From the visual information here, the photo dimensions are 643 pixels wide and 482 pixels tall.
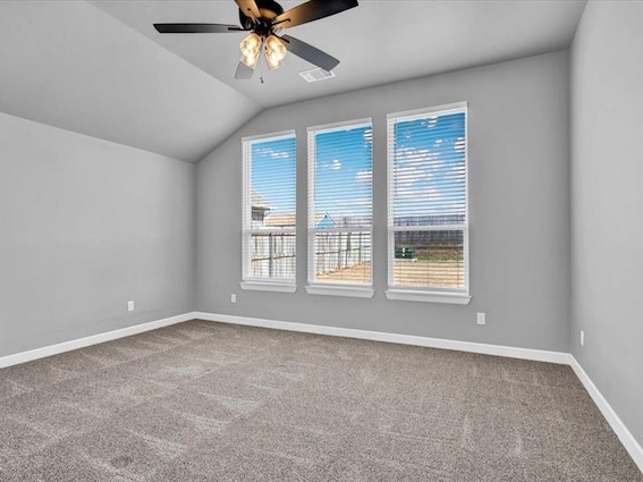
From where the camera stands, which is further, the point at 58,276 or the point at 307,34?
the point at 58,276

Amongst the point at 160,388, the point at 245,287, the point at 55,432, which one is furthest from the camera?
the point at 245,287

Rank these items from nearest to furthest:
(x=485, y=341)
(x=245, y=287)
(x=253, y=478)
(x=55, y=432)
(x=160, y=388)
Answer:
1. (x=253, y=478)
2. (x=55, y=432)
3. (x=160, y=388)
4. (x=485, y=341)
5. (x=245, y=287)

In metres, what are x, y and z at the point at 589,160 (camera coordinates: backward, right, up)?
(-2.84, 2.08, 0.63)

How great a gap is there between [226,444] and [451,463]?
1.28 meters

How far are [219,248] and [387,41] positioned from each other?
3579 millimetres

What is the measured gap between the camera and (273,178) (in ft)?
16.9

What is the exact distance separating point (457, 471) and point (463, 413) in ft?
2.30

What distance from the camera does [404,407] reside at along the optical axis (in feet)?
8.69

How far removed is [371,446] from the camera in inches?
84.7

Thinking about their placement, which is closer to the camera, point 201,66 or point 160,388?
point 160,388

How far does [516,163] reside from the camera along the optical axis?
3.73 m

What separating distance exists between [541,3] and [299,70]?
227 cm

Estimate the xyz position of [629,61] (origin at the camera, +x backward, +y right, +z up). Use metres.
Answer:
(-2.03, 1.72, 1.00)

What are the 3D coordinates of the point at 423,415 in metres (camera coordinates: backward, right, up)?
(-2.52, 0.70, -1.20)

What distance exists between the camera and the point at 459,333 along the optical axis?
399 centimetres

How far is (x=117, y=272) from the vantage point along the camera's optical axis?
4.63m

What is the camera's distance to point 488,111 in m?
3.86

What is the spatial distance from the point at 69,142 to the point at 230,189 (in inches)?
77.9

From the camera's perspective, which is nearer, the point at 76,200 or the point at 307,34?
the point at 307,34

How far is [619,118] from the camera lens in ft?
7.17

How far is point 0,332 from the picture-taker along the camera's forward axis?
3.55 meters

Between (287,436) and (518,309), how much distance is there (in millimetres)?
2703
